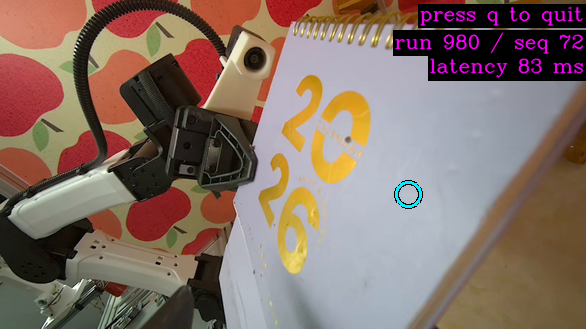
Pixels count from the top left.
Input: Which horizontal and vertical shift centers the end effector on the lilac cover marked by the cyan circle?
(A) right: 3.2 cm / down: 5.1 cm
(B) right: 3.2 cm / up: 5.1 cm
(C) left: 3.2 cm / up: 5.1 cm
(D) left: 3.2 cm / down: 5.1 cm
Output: (B) right: 3.2 cm / up: 5.1 cm
